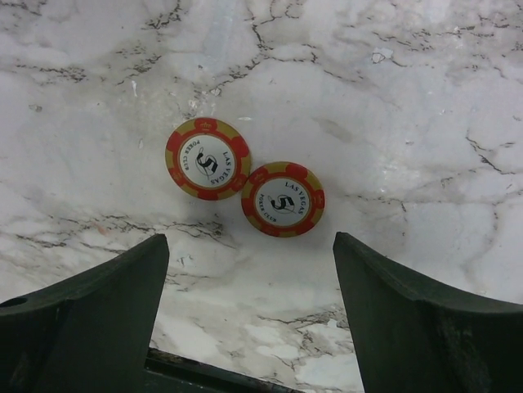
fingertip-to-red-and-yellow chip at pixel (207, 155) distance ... 44 mm
